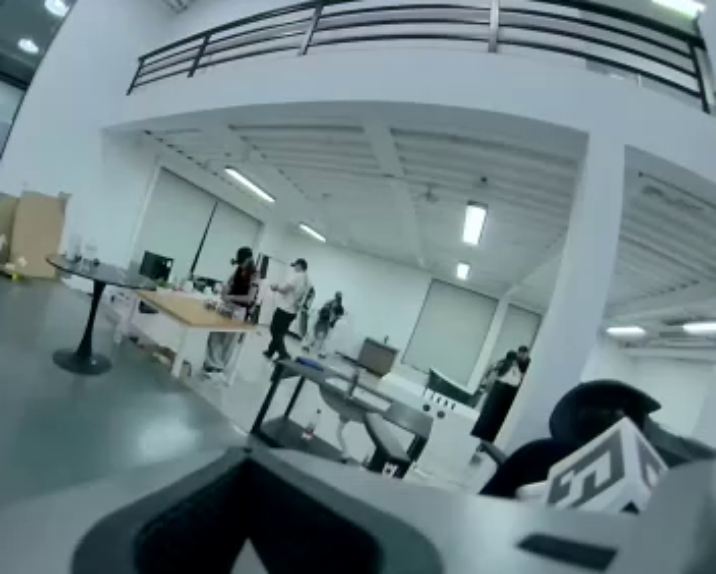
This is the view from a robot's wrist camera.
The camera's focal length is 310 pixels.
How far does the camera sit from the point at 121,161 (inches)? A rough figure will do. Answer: 136
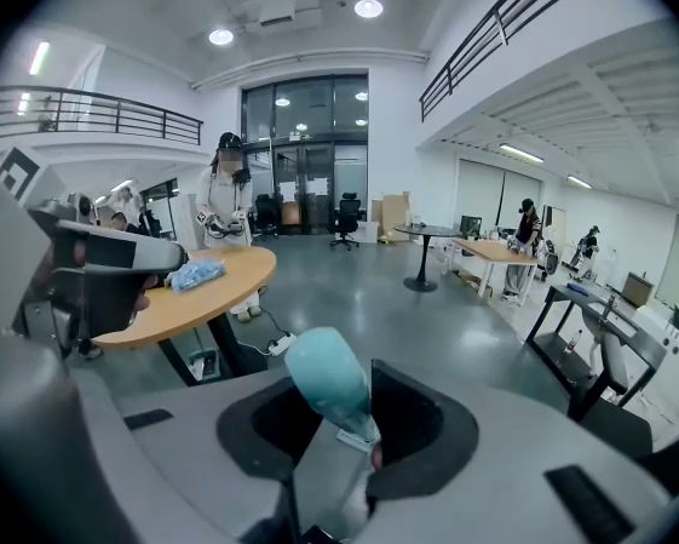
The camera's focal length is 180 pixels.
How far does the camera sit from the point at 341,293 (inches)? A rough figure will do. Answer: 81
